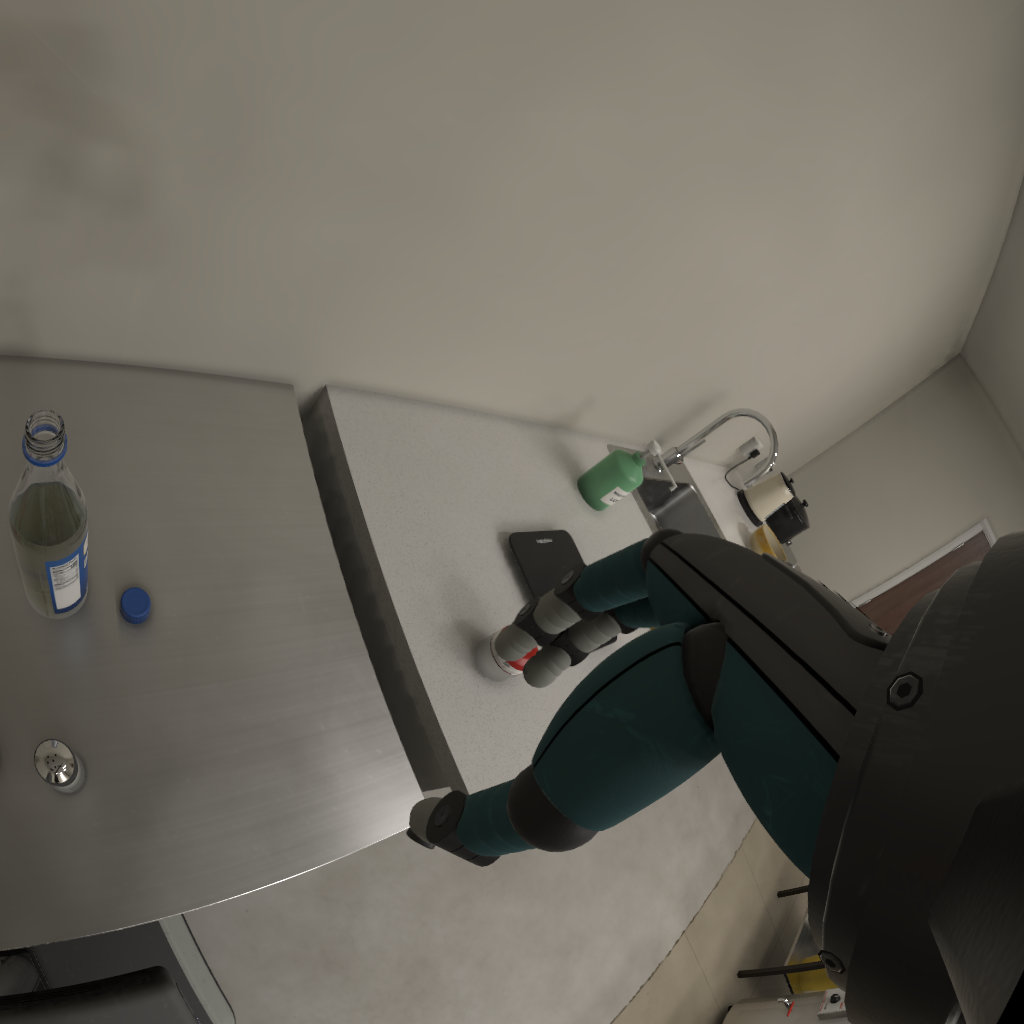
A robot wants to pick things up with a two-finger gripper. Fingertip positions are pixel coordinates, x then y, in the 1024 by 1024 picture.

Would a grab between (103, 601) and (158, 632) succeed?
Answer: No

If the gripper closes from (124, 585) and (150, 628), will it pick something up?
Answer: Yes

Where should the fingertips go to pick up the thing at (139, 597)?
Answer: [[130, 574], [139, 642]]

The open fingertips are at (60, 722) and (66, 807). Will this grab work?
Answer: Yes

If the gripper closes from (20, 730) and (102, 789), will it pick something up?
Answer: Yes

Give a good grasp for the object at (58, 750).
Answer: [[39, 791], [76, 737]]

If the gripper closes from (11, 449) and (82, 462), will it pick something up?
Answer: Yes

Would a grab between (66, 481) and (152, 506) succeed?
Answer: No

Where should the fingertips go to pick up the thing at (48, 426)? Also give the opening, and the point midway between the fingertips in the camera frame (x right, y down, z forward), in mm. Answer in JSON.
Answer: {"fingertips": [[4, 452], [85, 475]], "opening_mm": 61, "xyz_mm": [-284, -29, 216]}

